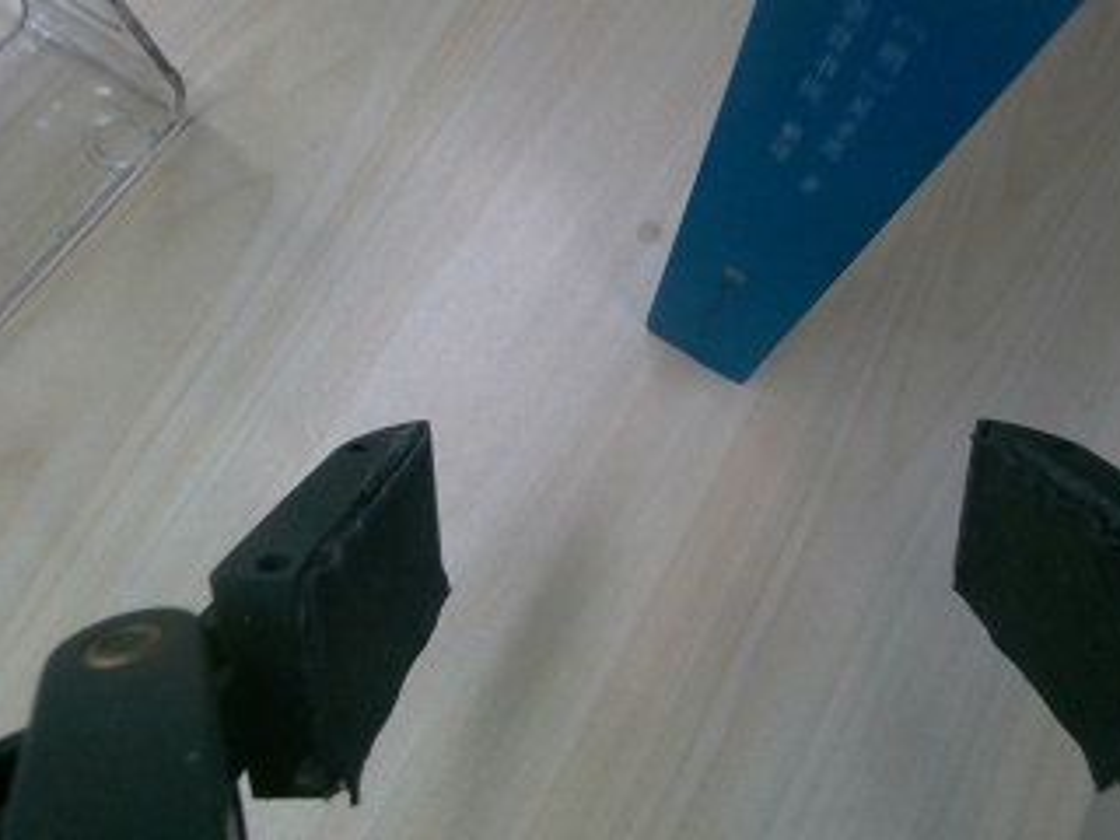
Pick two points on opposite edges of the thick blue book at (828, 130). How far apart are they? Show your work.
True size: about 2.7 cm
Edges: (741, 54), (904, 198)
Size in pixels = sqrt((904 - 741)^2 + (198 - 54)^2) = 217 px
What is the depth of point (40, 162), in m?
0.178
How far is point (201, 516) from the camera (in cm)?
16.6
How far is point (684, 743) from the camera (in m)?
0.164
